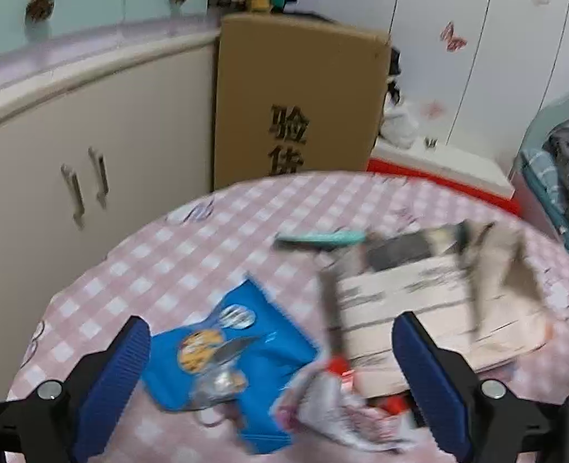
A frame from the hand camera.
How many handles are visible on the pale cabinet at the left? There are two handles visible on the cabinet.
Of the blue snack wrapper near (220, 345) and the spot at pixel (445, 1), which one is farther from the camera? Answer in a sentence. As for the spot at pixel (445, 1) and the blue snack wrapper near (220, 345), the farther away is the spot at pixel (445, 1).
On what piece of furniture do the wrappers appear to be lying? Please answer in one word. Table
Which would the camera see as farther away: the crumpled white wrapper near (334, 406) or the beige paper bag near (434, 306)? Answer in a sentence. For the crumpled white wrapper near (334, 406) versus the beige paper bag near (434, 306), the deeper object is the beige paper bag.
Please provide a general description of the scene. Several crumpled wrappers, including a blue one and a red and white one, lie on a checked cloth beside a beige bag and a thin teal item. A brown cardboard box with dark printed characters stands behind them, and a pale cabinet is on the left. Two blue gripper fingertips are visible in the foreground.
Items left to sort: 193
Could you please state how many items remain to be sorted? There are 193 items left to sort.
